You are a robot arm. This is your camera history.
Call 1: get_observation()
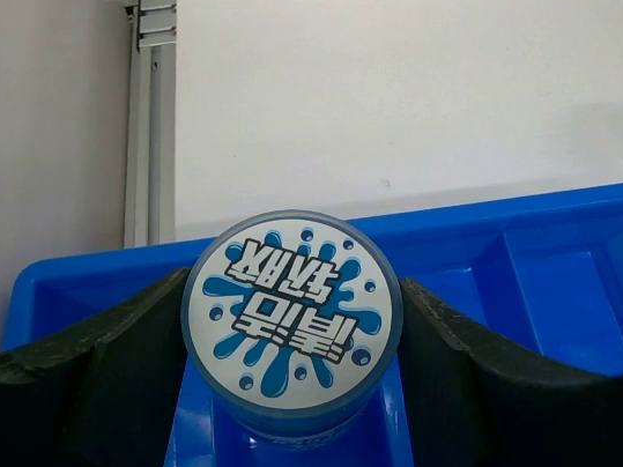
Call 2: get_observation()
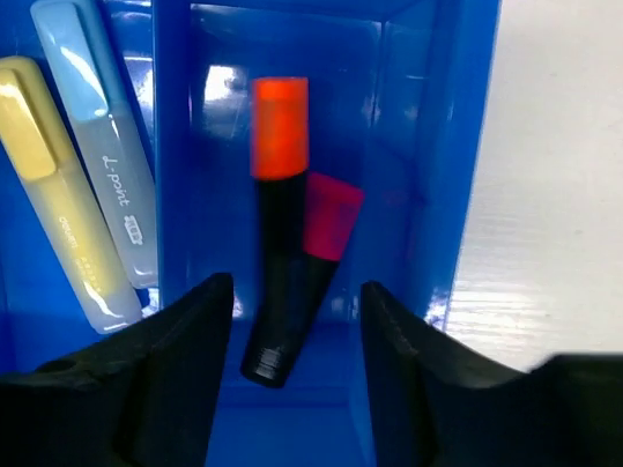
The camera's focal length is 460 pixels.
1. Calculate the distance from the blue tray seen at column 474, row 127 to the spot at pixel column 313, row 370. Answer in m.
approx 0.154 m
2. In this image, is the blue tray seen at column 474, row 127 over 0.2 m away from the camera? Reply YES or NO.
NO
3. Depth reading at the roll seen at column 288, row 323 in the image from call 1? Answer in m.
Looks like 0.122 m.
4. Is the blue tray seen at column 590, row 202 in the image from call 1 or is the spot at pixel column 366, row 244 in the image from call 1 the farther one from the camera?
It's the blue tray seen at column 590, row 202 in the image from call 1.
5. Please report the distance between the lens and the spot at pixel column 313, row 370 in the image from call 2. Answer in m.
0.234 m.
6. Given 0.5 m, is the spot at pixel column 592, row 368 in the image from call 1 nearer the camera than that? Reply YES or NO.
YES
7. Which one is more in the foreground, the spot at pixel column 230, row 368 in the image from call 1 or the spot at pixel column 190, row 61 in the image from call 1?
The spot at pixel column 230, row 368 in the image from call 1, by the look of it.
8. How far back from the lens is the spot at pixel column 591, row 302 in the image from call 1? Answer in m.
0.292 m from the camera.
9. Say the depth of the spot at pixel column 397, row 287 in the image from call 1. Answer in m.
That's 0.129 m.
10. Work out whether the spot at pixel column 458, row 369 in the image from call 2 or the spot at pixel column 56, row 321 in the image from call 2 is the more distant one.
The spot at pixel column 56, row 321 in the image from call 2 lies farther out.
